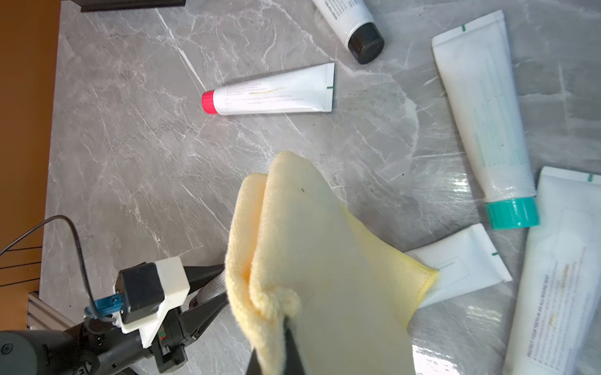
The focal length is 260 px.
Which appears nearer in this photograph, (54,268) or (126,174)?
(126,174)

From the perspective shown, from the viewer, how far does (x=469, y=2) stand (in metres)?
0.242

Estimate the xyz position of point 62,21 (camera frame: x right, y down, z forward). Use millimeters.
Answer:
(-541, -350, 539)

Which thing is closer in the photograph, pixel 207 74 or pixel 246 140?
pixel 246 140

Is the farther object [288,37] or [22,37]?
[22,37]

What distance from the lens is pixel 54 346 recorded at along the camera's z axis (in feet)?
0.581

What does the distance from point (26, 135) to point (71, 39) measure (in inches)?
8.74

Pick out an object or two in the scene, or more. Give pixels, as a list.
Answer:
- cloth [312, 249]

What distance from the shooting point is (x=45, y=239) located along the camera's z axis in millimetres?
525

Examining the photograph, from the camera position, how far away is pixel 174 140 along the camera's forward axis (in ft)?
1.231

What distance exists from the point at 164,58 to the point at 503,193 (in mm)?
453

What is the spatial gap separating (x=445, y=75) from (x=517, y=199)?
0.361 ft

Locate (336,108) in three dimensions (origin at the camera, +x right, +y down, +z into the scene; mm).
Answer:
(36, -79, 282)

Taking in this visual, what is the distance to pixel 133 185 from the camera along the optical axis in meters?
0.408

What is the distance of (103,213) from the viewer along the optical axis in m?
0.438

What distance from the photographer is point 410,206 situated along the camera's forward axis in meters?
0.247

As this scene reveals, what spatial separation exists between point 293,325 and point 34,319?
802 millimetres

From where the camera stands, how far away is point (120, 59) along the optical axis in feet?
1.446
